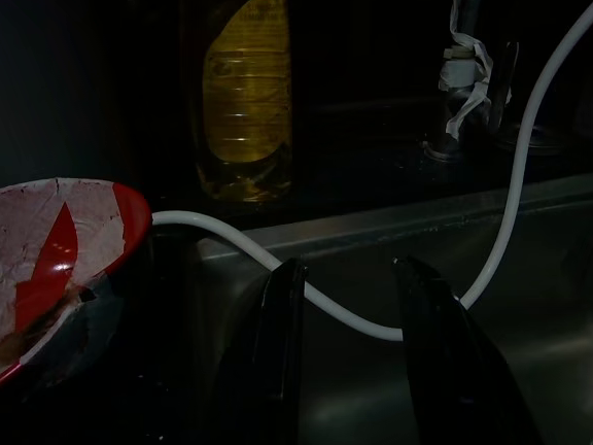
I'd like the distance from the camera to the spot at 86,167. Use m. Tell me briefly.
In this image, the depth of the spot at 86,167 is roughly 0.289 m.
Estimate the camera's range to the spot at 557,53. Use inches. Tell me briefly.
Measured from the camera, the spot at 557,53 is 13.0 in away.
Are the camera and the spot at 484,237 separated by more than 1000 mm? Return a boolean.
false
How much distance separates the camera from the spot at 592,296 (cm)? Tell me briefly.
The z-distance from the camera to the spot at 592,296 is 48.7 cm.
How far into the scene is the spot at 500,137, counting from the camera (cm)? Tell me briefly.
From where the picture was taken, the spot at 500,137 is about 45.9 cm away.
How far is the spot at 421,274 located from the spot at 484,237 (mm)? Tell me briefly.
The spot at 484,237 lies at a distance from the spot at 421,274 of about 355 mm.
